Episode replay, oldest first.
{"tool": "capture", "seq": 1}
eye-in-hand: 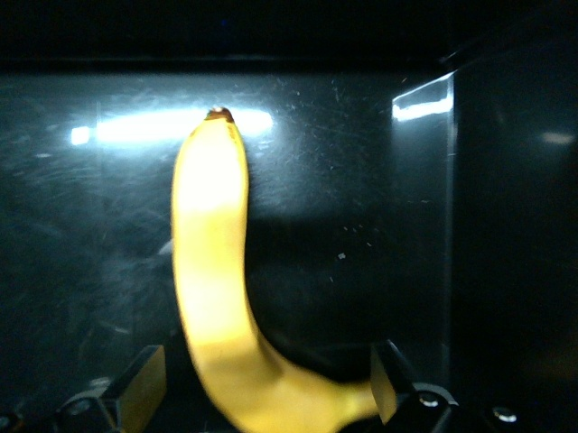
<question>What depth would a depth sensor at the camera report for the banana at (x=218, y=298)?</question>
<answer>16.0 cm</answer>
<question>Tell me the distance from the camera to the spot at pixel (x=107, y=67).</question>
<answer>17.5 cm</answer>
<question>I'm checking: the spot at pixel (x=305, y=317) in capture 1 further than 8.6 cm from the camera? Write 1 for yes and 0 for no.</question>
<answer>1</answer>
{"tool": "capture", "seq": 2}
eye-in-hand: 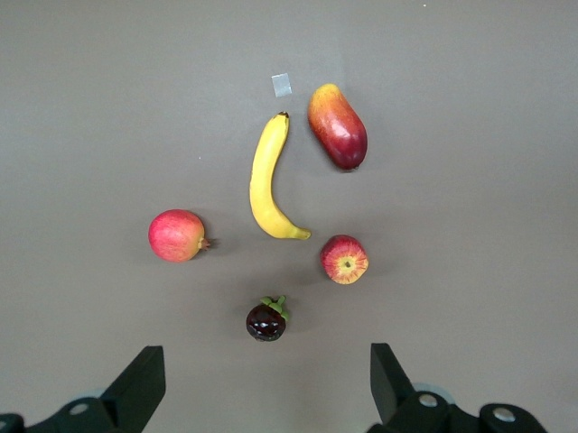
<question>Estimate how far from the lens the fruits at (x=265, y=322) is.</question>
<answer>52.5 cm</answer>
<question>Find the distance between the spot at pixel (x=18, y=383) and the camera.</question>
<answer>60.5 cm</answer>
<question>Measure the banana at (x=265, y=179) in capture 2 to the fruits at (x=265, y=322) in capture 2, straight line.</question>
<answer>21.2 cm</answer>
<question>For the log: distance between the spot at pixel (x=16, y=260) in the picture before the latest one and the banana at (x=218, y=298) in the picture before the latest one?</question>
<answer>11.4 cm</answer>
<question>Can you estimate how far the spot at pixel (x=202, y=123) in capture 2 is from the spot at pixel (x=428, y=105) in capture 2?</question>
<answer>33.4 cm</answer>
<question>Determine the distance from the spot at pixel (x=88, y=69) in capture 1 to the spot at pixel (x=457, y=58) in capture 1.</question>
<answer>19.6 cm</answer>
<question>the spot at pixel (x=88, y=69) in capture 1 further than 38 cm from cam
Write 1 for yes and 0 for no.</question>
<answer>0</answer>
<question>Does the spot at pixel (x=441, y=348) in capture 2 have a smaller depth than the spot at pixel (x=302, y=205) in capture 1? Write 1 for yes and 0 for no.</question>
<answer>0</answer>
